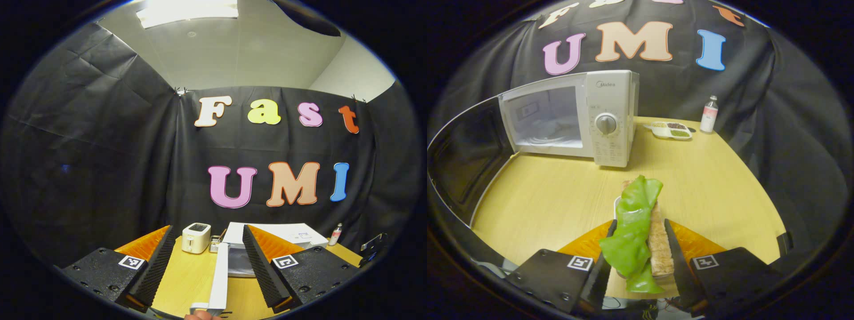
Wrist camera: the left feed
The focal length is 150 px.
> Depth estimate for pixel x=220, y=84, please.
1.559 m
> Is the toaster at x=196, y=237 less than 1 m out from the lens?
yes
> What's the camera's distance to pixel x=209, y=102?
1.045 m
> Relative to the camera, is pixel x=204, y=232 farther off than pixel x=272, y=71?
no
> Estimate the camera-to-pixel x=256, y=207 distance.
0.801 m
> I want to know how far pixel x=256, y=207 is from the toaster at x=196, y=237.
0.419 m
